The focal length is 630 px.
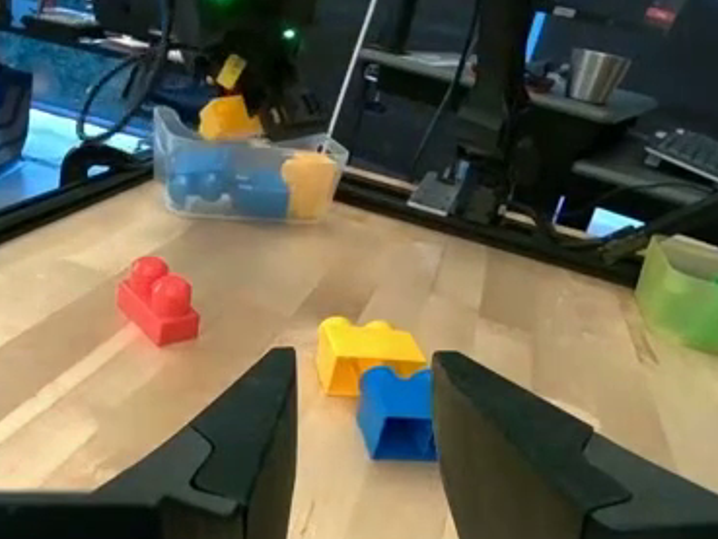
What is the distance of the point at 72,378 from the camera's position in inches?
14.25

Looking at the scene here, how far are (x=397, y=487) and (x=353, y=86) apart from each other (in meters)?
0.955

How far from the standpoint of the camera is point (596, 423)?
0.463 metres

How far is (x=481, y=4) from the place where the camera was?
0.655 m

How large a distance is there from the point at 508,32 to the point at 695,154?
607 mm

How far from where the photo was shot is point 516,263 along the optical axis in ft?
2.385

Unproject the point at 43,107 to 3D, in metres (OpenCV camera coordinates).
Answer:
(-1.774, -0.910, 3.364)

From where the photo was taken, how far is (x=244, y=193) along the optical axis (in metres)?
0.634

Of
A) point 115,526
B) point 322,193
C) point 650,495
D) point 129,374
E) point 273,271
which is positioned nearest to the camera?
point 115,526

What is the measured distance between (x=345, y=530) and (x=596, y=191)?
0.841m

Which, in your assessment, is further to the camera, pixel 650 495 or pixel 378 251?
pixel 378 251

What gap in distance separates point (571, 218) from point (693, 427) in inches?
24.10

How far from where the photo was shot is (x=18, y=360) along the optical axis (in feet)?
1.192

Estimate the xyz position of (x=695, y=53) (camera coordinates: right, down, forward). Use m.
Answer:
(1.499, -0.971, 2.988)

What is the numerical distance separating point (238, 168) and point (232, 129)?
6.7cm

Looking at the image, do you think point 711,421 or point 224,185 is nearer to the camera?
point 711,421

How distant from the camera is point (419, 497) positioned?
1.144 feet

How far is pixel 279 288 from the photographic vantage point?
1.760ft

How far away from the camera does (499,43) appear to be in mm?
664

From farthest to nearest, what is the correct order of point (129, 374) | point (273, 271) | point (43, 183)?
point (43, 183) → point (273, 271) → point (129, 374)

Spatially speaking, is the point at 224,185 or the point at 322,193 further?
the point at 322,193

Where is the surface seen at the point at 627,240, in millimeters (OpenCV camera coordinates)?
(297, -33, 739)

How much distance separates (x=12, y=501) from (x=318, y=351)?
0.415 m
